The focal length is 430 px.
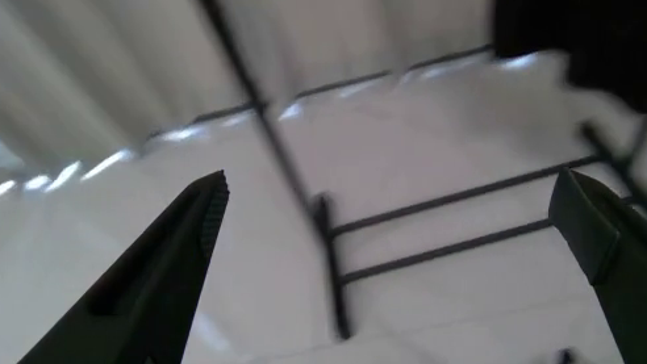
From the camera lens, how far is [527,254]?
0.894 meters

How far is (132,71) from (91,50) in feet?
0.385

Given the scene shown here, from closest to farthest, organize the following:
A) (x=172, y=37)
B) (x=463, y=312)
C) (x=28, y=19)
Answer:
(x=463, y=312) < (x=28, y=19) < (x=172, y=37)

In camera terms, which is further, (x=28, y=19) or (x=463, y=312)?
(x=28, y=19)

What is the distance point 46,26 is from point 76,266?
663 mm

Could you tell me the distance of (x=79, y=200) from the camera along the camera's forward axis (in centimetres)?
144.7

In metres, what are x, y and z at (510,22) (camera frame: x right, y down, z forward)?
(0.325, -0.276, 0.720)

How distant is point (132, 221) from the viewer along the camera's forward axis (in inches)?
51.73

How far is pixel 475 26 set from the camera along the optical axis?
1365 millimetres

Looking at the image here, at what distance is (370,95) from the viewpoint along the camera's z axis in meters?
1.425

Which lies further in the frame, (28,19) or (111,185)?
(111,185)

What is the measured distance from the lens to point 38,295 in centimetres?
122.2

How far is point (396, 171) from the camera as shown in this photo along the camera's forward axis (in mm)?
1163

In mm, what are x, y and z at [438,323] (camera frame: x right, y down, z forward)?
(237, 291, 851)

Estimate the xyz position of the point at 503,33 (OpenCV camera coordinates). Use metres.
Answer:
(0.322, -0.266, 0.745)

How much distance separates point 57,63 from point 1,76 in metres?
0.186

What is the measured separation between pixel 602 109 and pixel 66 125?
1618mm

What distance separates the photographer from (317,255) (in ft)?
3.443

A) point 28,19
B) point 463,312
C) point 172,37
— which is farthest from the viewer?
point 172,37

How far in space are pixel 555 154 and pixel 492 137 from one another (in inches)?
6.70

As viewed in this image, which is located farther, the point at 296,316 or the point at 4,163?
the point at 4,163

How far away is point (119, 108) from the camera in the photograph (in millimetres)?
1432

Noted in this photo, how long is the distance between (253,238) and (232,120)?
0.539 m
